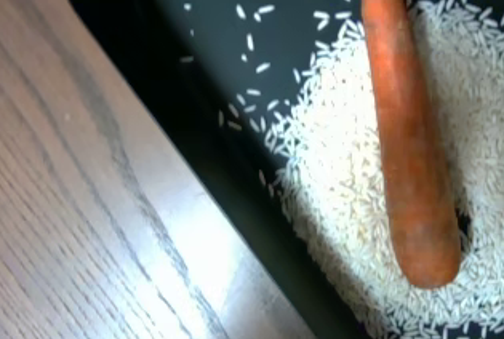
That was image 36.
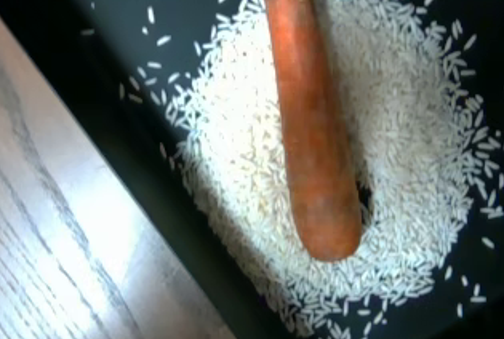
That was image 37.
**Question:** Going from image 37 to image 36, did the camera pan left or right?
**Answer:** left

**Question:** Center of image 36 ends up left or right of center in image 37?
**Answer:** left

